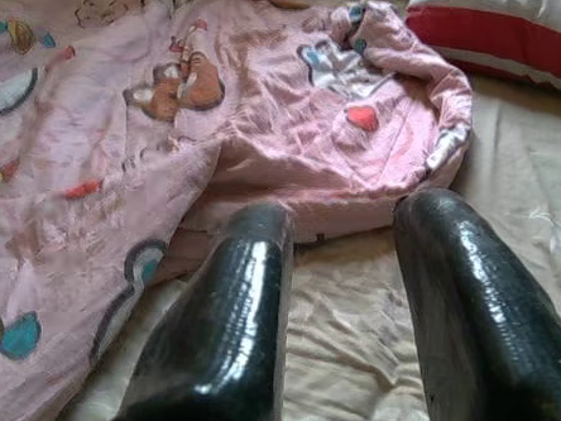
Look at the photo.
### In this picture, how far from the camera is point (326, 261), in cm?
60 centimeters

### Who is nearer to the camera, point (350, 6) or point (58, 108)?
Point (58, 108)

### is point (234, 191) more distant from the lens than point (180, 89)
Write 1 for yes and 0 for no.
0

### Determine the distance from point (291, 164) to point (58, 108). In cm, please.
42 centimeters

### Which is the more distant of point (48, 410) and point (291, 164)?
Point (291, 164)

